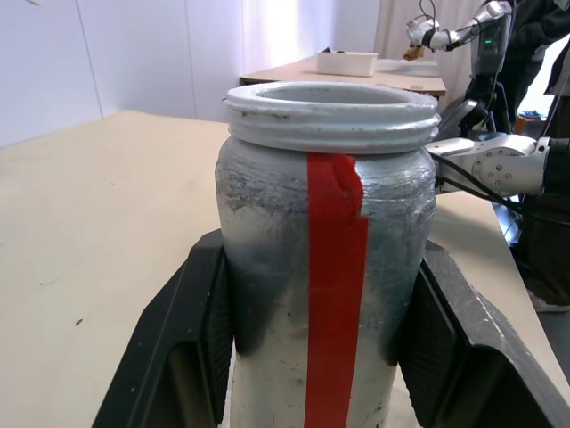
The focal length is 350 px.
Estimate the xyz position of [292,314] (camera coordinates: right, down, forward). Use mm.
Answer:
(1, 19, 66)

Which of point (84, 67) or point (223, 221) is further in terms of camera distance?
point (84, 67)

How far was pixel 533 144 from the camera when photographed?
0.353m

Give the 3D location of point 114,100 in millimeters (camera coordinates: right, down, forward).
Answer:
(-380, -257, 778)

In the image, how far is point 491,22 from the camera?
32.02 inches

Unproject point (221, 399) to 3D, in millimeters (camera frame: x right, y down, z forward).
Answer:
(-13, 37, 71)

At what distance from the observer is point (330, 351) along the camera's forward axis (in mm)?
69

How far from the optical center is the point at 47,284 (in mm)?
299

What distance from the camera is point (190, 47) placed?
0.913m

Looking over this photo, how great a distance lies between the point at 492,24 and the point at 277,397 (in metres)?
1.010

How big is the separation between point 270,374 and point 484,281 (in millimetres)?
296

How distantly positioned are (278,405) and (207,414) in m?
0.019

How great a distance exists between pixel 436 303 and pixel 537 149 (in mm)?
363

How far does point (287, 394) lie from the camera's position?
0.076 m

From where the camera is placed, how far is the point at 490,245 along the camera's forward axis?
35.2cm

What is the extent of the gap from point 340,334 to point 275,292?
0.59 inches

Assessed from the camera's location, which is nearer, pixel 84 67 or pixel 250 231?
pixel 250 231

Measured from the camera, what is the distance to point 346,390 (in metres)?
0.074

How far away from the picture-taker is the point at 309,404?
0.076m

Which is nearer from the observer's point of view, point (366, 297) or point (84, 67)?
point (366, 297)

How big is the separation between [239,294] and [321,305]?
0.019m
